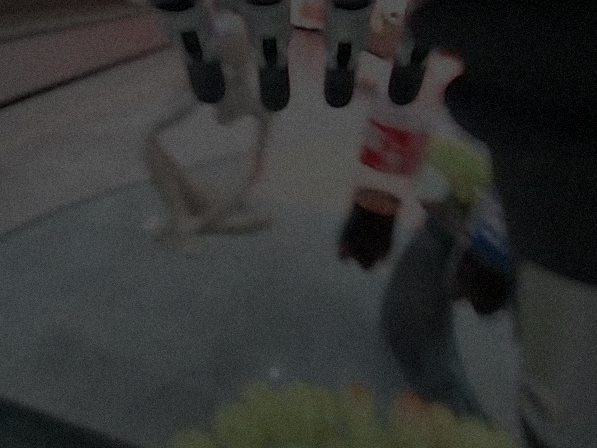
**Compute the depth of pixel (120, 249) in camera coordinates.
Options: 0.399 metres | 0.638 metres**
0.399 metres

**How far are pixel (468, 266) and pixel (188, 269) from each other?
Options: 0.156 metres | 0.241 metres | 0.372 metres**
0.241 metres

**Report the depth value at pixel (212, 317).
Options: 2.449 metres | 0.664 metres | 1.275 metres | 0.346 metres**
0.346 metres

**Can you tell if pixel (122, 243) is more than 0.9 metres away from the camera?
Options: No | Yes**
No

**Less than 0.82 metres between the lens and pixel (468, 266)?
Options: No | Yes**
Yes

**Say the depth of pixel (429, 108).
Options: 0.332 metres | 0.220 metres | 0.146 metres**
0.332 metres

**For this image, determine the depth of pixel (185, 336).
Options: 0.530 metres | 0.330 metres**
0.330 metres

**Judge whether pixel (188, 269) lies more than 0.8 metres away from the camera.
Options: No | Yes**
No

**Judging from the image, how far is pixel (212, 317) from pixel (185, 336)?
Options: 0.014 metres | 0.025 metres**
0.025 metres

